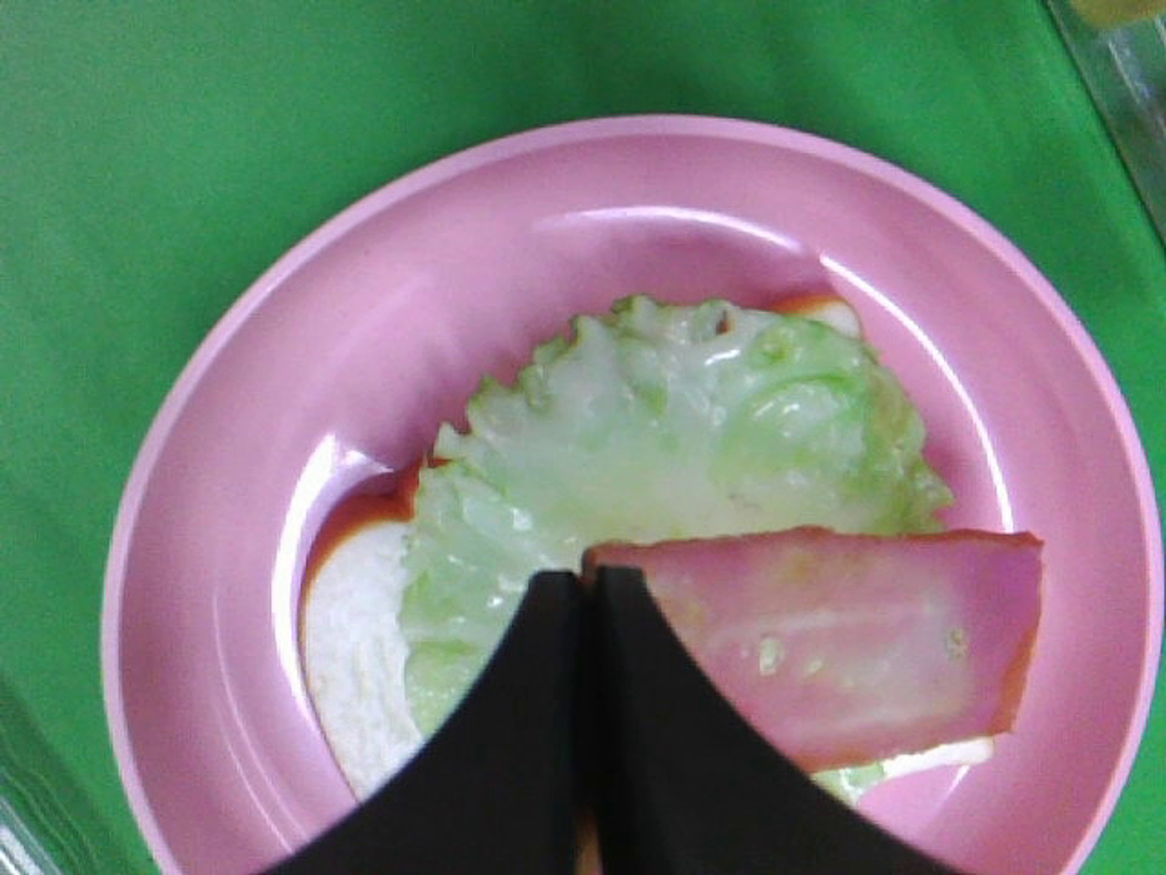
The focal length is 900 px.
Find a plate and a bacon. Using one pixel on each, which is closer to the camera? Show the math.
Plate: pixel (357, 345), depth ≈ 18.4 cm
Bacon: pixel (864, 648), depth ≈ 14.2 cm
Depths: 14.2 < 18.4
Closer to the camera: bacon
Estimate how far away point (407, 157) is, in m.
0.19
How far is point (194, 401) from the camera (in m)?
0.17
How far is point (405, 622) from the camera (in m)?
0.18
